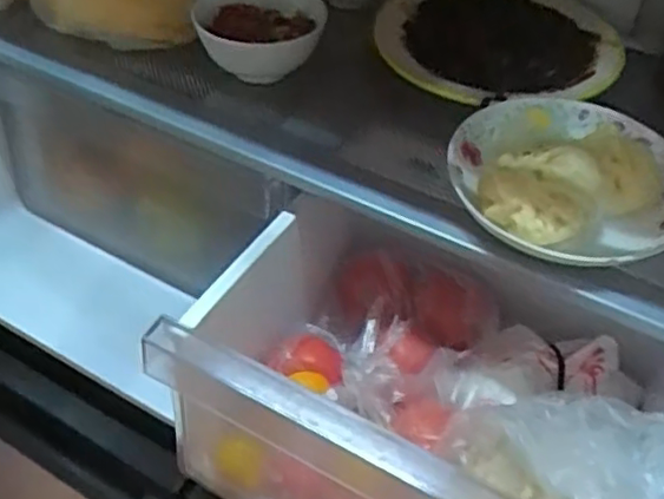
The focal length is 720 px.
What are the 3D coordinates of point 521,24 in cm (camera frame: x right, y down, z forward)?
(18.6, -22.1, 71.6)

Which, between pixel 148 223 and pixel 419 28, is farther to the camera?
pixel 148 223

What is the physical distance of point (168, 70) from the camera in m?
0.628

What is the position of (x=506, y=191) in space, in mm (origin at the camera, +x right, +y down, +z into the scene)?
(114, -38, 478)

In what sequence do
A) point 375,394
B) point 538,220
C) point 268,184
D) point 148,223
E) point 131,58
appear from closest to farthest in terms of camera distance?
point 538,220 → point 375,394 → point 268,184 → point 131,58 → point 148,223

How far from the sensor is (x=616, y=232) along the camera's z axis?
0.505 m

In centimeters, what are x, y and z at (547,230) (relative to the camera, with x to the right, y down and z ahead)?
(14.1, -1.2, 47.8)

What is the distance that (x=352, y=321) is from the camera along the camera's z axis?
69.8cm

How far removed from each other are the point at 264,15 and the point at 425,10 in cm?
15.3

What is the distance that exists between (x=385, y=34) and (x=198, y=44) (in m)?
0.169

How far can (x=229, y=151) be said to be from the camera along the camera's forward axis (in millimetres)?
571

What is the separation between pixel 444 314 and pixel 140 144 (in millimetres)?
312

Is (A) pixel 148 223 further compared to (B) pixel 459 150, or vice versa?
(A) pixel 148 223

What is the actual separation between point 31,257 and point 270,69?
365 mm

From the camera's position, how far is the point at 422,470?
1.358ft

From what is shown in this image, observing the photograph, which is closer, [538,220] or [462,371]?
[538,220]

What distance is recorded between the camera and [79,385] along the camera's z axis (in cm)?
70.6

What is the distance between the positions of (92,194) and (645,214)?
1.757ft

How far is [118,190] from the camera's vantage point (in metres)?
0.733

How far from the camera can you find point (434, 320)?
0.654 metres

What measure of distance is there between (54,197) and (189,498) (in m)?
0.366

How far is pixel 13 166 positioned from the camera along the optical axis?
78.5 cm

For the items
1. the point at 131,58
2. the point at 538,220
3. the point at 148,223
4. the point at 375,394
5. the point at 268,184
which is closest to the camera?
the point at 538,220
